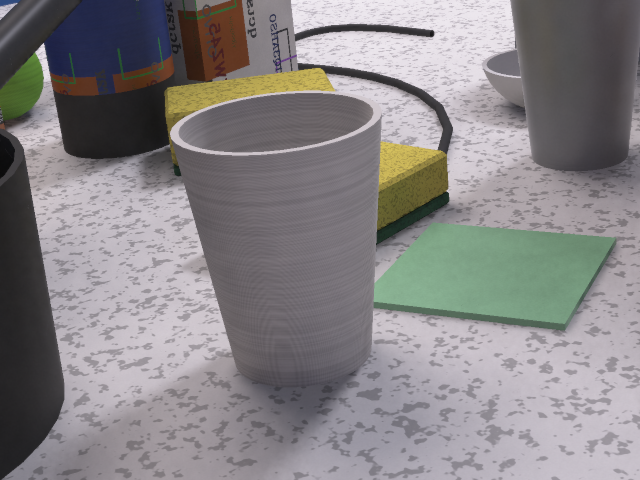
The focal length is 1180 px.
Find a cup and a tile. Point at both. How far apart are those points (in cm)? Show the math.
Cup: pixel (288, 227), depth ≈ 40.4 cm
Tile: pixel (494, 275), depth ≈ 50.3 cm
Offset in the image plane ≈ 8.7 cm
Depth offset = 50.3 − 40.4 = 9.9 cm
Straight-line distance = √(offset in the image plane² + depth offset²) = √(8.7² + 9.9²) = 13.2 cm
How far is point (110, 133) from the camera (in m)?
0.714
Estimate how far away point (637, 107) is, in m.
0.710
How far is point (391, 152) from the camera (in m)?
0.591
